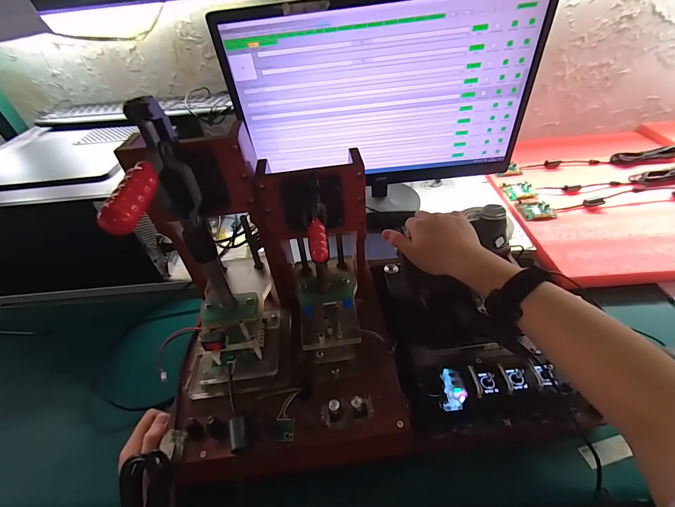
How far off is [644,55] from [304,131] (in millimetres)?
779

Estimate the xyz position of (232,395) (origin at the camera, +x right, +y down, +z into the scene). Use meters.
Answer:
(-0.110, 0.149, 0.336)

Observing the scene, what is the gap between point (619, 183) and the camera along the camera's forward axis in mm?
655

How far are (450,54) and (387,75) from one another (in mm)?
100

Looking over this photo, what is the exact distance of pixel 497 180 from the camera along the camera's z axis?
711mm

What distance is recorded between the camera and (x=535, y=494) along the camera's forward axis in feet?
1.124

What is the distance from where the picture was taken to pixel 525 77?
515mm

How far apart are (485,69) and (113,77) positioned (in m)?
0.798

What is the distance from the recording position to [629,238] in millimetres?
548

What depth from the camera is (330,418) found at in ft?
1.078

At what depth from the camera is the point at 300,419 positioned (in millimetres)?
332

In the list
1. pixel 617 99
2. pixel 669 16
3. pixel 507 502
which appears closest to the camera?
pixel 507 502

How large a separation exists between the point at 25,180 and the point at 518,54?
37.60 inches

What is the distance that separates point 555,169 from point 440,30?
1.454ft

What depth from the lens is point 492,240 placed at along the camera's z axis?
16.41 inches

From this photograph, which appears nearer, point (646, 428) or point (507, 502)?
point (646, 428)

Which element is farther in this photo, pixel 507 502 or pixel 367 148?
pixel 367 148

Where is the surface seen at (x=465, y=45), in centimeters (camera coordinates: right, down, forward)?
(19.5, -31.7, 48.5)

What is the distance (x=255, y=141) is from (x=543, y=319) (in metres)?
0.525

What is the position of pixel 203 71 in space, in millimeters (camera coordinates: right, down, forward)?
(-311, -423, 740)

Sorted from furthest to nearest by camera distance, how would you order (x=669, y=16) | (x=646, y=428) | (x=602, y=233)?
(x=669, y=16), (x=602, y=233), (x=646, y=428)

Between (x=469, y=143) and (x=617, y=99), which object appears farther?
(x=617, y=99)

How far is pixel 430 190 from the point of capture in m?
0.727
